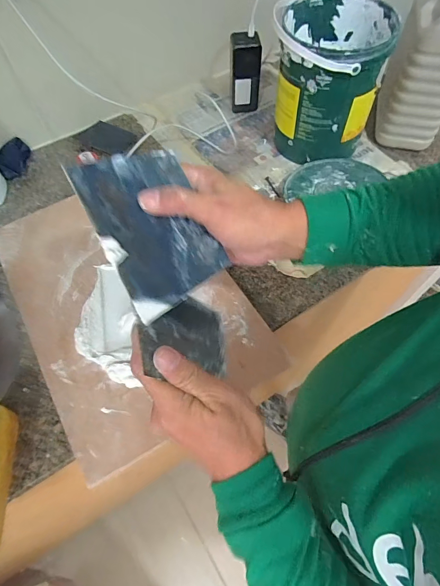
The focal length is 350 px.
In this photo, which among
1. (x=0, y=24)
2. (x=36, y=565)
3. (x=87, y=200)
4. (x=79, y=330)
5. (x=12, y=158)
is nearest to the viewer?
(x=87, y=200)

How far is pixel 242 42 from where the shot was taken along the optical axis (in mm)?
625

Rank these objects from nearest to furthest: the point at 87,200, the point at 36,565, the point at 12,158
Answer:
the point at 87,200 < the point at 12,158 < the point at 36,565

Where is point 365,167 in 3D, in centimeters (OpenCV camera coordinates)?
(24.9, -21.6, 60.2)

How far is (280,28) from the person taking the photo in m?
0.494

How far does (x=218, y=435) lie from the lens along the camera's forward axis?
0.269 metres

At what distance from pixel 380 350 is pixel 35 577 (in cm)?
134.2

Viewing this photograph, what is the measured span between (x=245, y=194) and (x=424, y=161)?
54.4cm

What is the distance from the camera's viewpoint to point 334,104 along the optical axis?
0.544 m

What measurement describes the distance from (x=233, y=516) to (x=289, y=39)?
57.7 centimetres

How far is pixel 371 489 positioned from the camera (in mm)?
253

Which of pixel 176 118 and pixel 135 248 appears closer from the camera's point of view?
pixel 135 248

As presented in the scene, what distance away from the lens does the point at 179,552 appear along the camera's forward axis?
3.726 feet

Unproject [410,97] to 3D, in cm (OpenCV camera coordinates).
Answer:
(33.2, -34.2, 61.3)

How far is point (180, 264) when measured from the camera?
308mm

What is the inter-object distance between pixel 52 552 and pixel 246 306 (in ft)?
3.633

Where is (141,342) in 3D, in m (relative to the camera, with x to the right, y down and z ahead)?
(-0.060, 0.038, 0.268)

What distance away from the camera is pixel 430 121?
63.9 centimetres

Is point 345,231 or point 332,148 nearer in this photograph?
point 345,231

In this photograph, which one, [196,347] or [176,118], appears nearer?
[196,347]

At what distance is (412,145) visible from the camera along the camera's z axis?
68.6cm

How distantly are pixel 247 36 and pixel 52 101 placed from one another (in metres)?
0.388

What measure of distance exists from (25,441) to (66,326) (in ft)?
0.522
